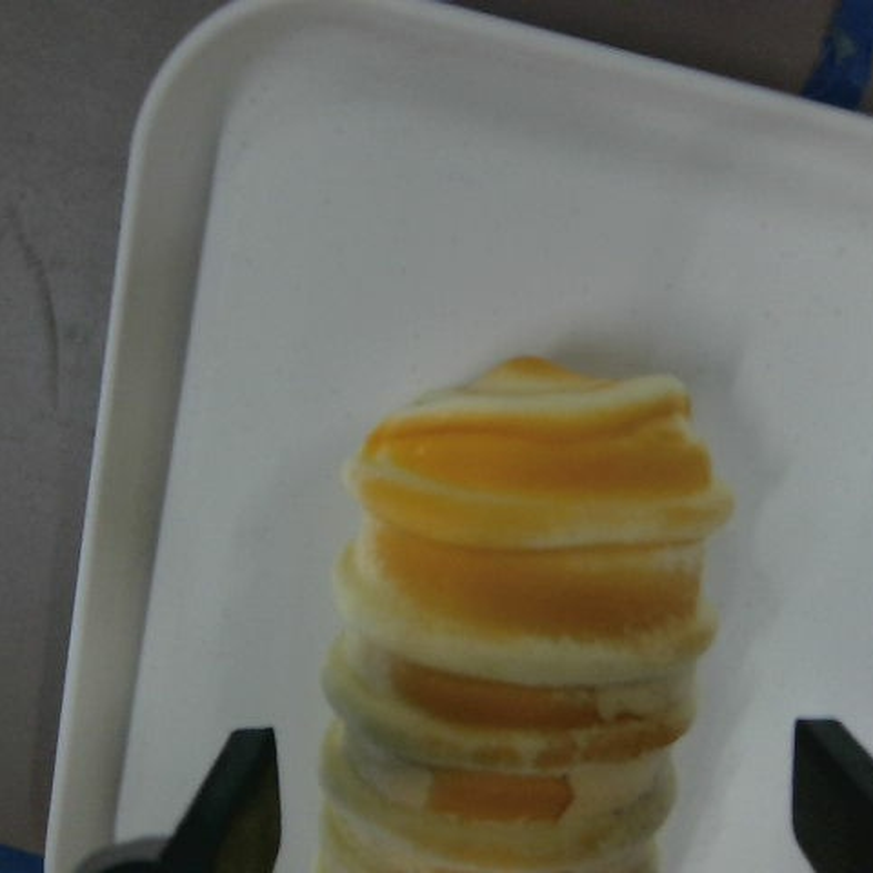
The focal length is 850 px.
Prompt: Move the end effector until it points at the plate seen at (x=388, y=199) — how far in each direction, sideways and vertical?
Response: Left: 1.0 inches and up: 4.0 inches

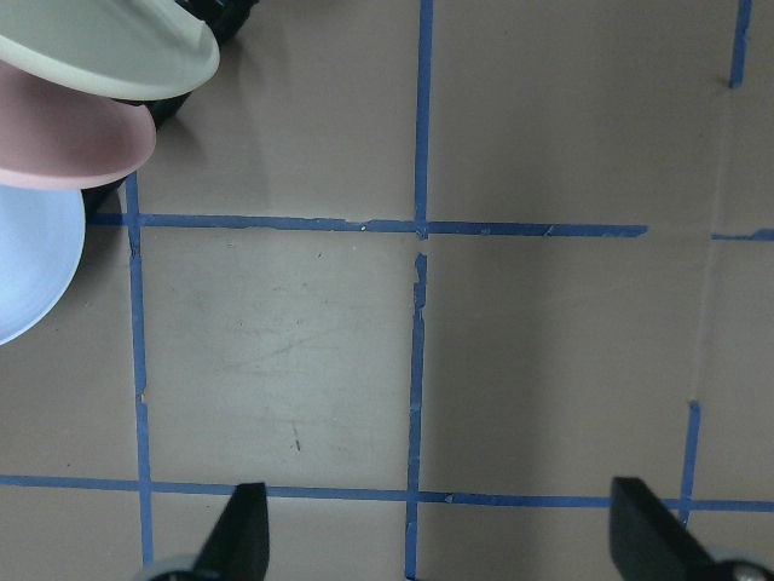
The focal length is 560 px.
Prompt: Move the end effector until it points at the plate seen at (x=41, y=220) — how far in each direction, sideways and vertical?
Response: Left: 11.6 inches and up: 3.2 inches

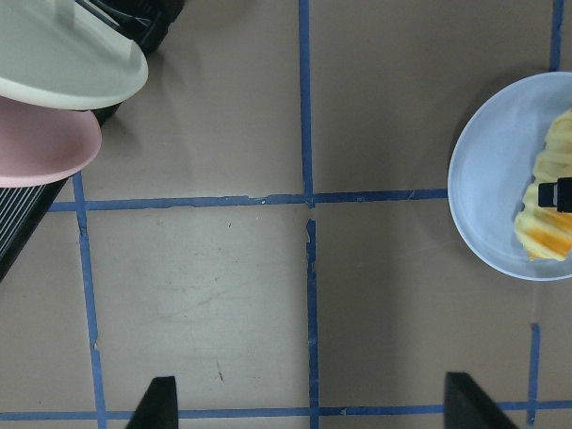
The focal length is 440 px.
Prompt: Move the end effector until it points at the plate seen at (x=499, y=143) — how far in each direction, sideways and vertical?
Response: Right: 8.4 inches and up: 4.3 inches

